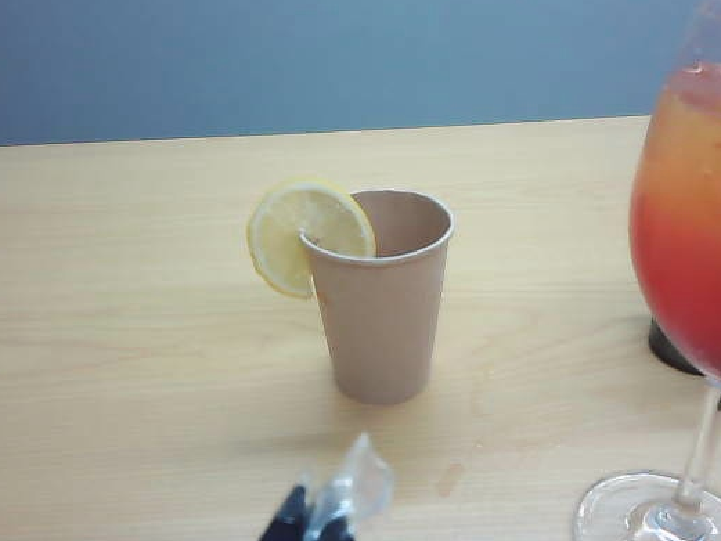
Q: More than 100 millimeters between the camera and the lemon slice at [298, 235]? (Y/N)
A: Y
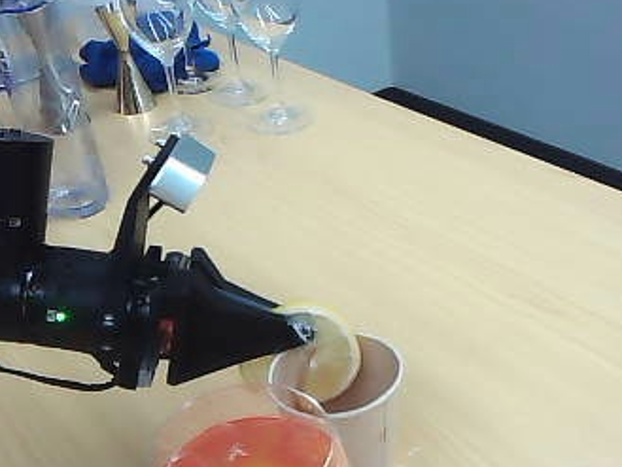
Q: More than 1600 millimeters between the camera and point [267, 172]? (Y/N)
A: N
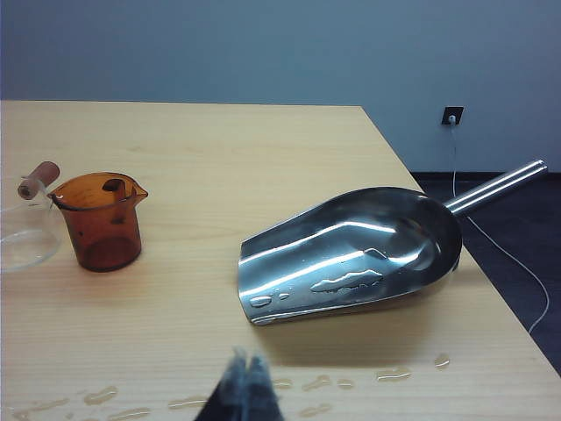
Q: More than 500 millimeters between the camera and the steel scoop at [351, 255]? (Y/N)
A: N
